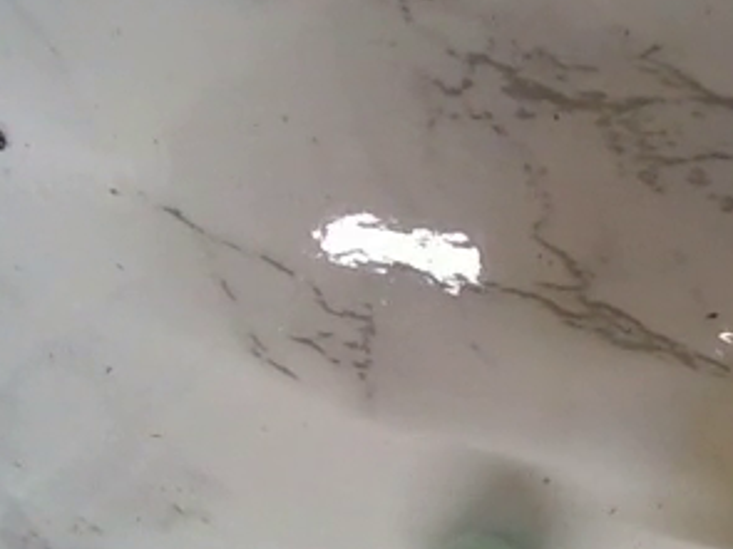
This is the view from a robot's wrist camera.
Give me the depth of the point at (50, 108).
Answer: Approx. 0.112 m.
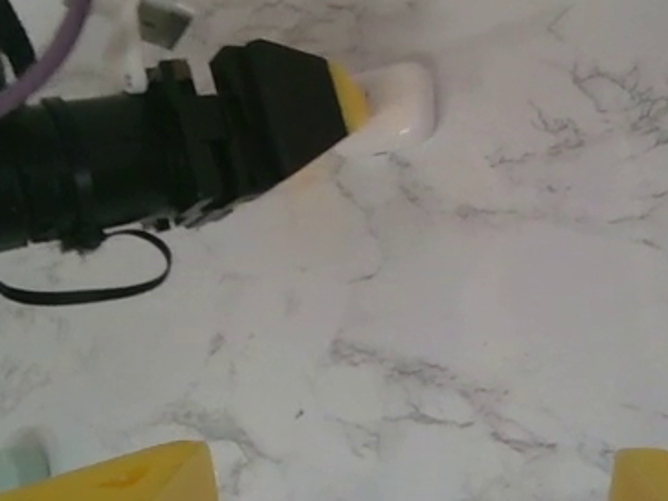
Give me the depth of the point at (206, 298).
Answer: Approx. 0.437 m.
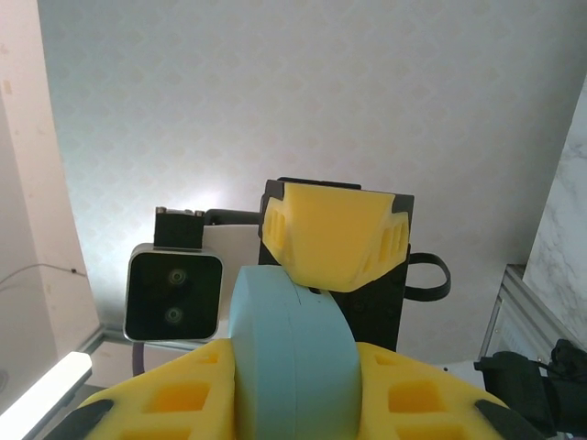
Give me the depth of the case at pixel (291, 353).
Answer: Approx. 0.076 m.
